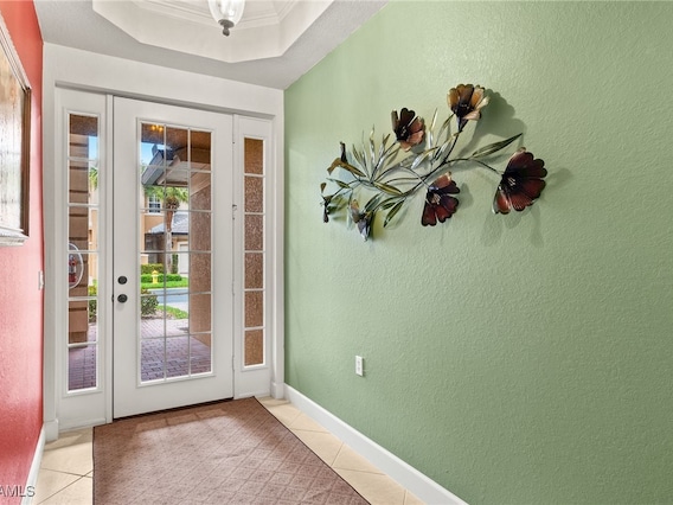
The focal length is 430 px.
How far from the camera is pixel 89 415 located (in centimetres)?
285

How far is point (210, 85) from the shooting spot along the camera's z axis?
318 centimetres

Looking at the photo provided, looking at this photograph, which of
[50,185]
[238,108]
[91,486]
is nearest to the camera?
[91,486]

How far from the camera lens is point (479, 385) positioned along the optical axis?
1.77 m

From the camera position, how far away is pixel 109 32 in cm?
257

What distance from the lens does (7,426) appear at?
5.00 feet

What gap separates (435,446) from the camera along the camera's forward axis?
199 cm

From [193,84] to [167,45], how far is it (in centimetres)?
40

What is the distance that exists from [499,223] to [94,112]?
2704mm

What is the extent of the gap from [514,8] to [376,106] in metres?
0.90

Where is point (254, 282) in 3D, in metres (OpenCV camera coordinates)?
(-0.66, 0.24, 3.45)

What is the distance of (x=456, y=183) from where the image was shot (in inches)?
73.4

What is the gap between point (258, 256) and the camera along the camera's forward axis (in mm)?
3464

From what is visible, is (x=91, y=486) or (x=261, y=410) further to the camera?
(x=261, y=410)

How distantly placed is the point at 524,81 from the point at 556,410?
117cm

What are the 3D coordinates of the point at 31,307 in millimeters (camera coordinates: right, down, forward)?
(-1516, 274, 2122)

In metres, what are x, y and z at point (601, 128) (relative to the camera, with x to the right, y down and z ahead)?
(0.82, -0.38, 1.35)

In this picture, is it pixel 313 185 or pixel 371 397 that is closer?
pixel 371 397

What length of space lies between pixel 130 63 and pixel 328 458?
2845mm

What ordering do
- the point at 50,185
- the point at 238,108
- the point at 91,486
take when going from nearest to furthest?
the point at 91,486
the point at 50,185
the point at 238,108

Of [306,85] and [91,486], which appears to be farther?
[306,85]

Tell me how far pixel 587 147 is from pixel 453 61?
77cm

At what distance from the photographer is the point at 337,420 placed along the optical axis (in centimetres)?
272
